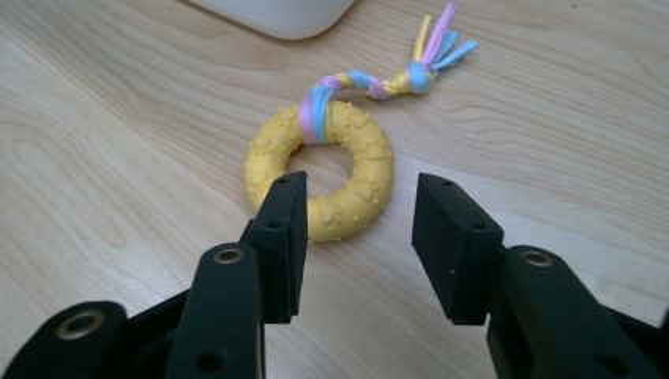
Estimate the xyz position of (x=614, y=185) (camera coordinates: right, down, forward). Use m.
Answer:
(0.128, -0.002, 0.155)

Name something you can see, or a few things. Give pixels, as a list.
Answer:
- yellow ring toy (321, 176)

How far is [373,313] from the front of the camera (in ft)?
0.470

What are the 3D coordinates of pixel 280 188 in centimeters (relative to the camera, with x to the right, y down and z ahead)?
(-1.5, 0.0, 9.3)

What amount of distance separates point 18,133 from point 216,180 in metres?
0.131

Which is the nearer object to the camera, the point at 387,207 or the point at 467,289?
the point at 467,289

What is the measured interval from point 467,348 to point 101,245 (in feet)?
0.567

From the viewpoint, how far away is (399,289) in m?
0.146

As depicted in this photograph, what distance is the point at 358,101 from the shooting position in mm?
184

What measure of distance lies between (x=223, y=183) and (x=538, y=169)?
15.3 cm

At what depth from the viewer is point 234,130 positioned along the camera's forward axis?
18.5 centimetres

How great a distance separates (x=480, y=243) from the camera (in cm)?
7.3

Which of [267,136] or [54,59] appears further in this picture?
[54,59]

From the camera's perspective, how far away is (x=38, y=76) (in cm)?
21.6

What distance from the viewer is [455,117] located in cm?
17.6

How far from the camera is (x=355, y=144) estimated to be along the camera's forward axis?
0.504ft

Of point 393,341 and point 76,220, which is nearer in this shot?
point 393,341
